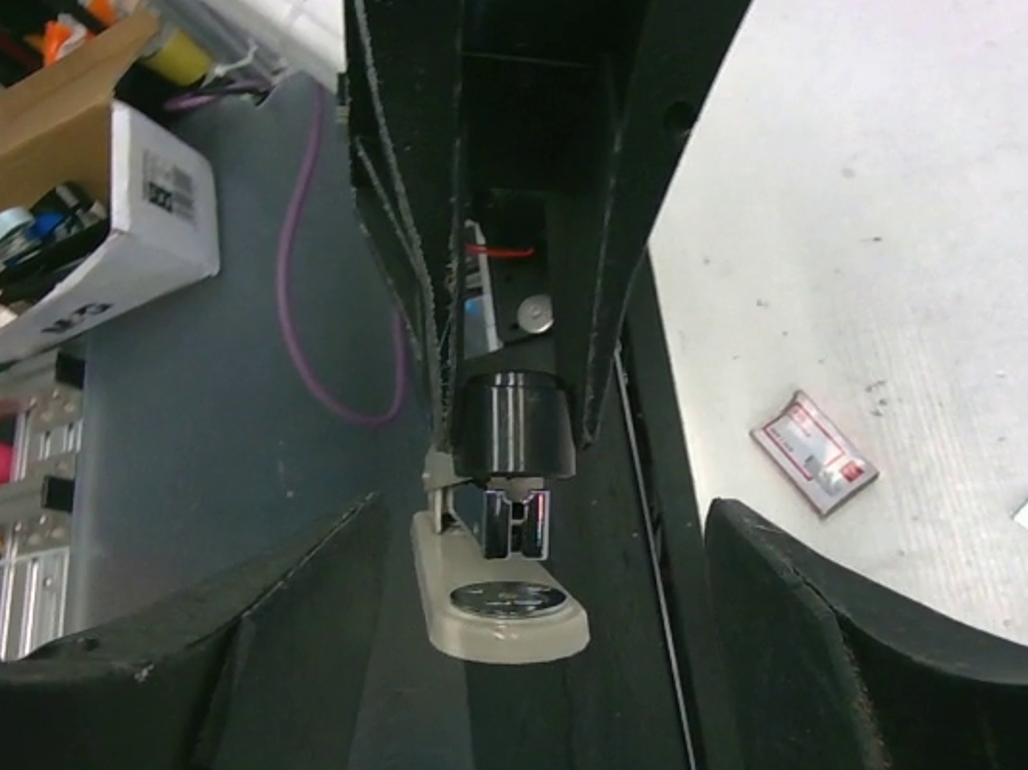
Is a small red-and-white box visible? Return a boolean. Answer: true
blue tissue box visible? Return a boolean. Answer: false
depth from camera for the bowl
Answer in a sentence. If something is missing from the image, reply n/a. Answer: n/a
Point to a stapler, then give the depth in inches. If something is missing from the image, reply n/a. Answer: (x=507, y=578), 7.2 inches
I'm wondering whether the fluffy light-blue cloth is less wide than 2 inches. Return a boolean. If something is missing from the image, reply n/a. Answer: n/a
